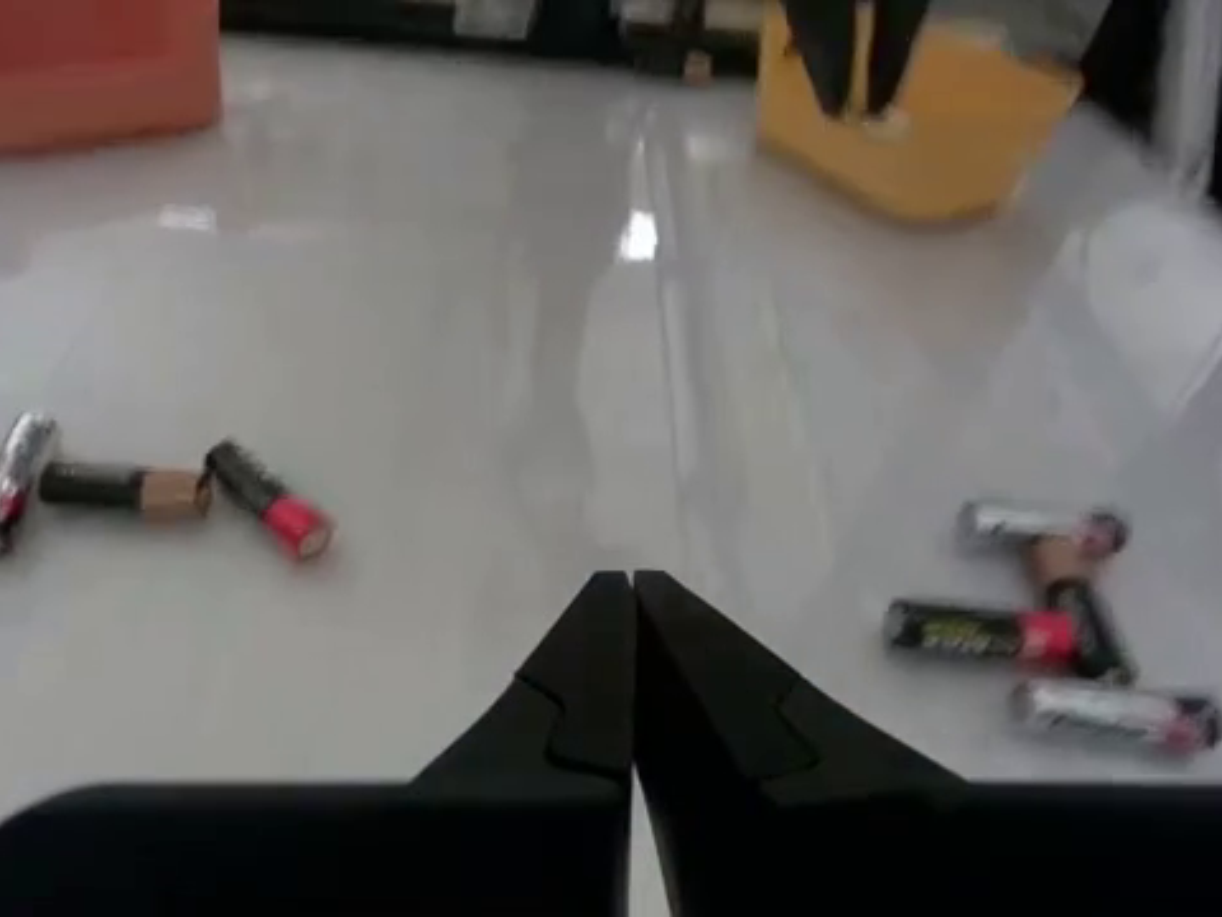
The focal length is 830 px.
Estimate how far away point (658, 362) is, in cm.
32.8
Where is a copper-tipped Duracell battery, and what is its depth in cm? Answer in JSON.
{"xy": [166, 495], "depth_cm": 24.8}
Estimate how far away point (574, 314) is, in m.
0.35
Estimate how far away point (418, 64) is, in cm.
53.2
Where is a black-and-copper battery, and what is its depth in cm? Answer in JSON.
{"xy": [291, 518], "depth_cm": 24.3}
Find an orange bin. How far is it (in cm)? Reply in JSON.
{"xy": [36, 75], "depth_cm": 39.5}
